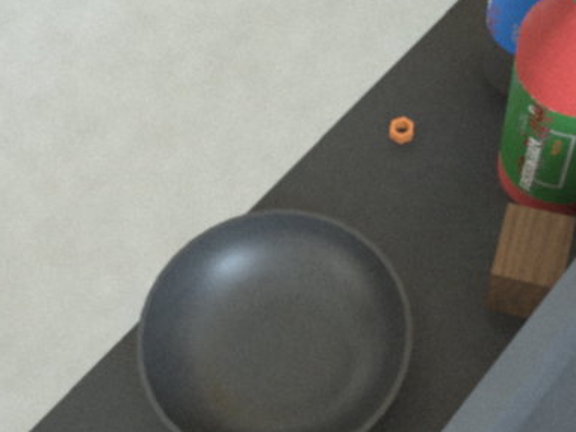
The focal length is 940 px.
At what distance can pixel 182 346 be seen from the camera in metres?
0.50

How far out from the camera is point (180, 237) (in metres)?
1.49

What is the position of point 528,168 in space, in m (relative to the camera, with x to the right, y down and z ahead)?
(0.127, -0.025, 0.493)

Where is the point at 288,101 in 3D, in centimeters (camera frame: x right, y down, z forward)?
(0.0, -19.3, 159.5)

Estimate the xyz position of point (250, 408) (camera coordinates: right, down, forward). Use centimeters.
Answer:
(-2.0, 10.0, 48.5)

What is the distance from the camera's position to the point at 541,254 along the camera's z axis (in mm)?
463

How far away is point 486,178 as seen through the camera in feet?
1.77

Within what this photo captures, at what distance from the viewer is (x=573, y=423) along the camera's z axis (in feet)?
1.52

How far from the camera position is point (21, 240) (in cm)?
152.4

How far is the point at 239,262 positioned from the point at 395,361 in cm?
10.5

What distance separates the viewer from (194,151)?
1568 millimetres

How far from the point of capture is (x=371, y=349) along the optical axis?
1.598 ft

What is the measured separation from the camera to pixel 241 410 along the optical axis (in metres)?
0.49
